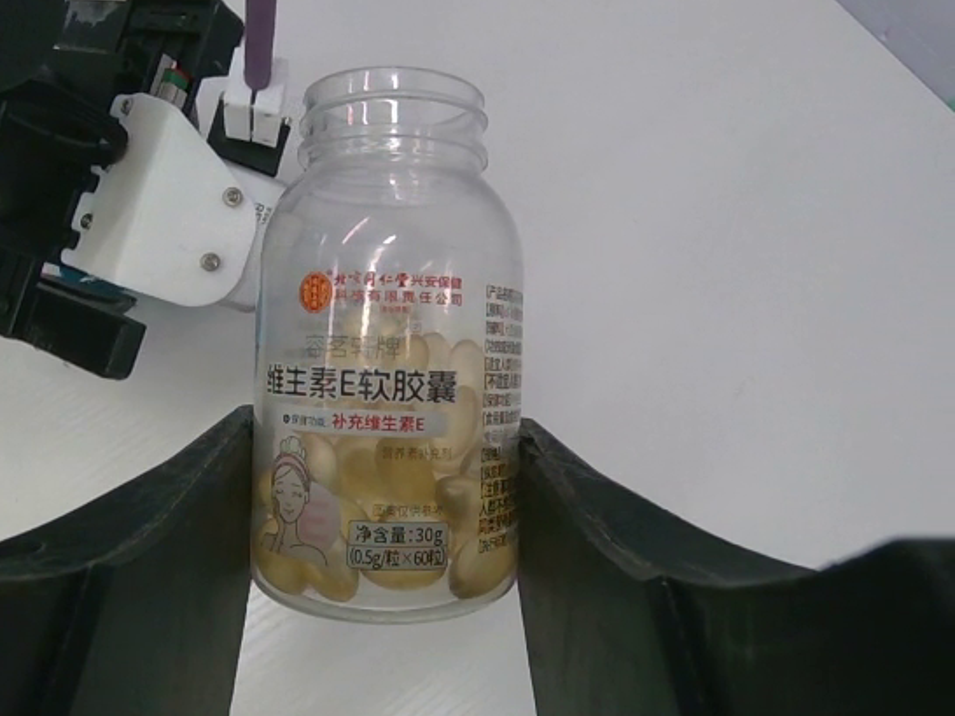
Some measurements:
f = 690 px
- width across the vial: 4.6 centimeters
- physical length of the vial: 9.1 centimeters
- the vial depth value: 10.7 centimeters
